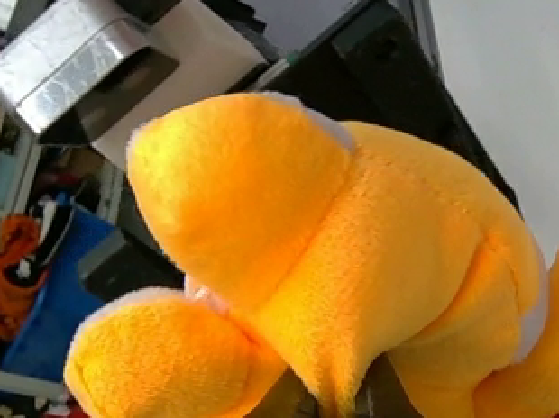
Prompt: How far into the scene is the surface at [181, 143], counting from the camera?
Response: 12 cm from the camera.

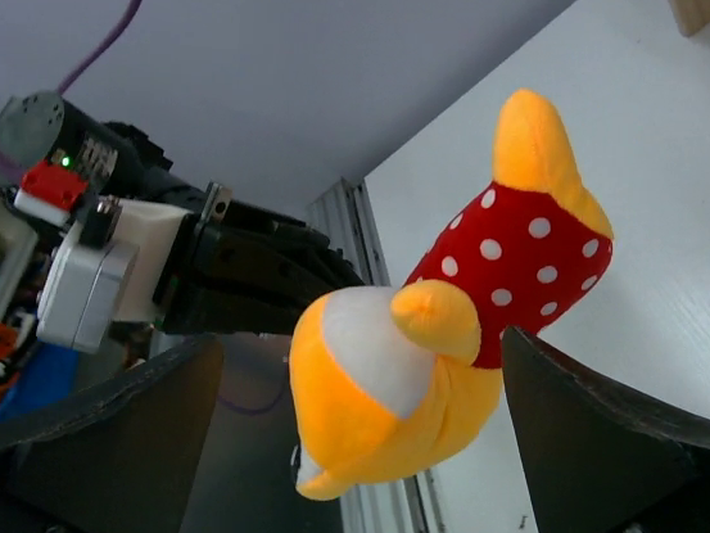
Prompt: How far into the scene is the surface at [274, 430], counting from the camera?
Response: 70 cm from the camera.

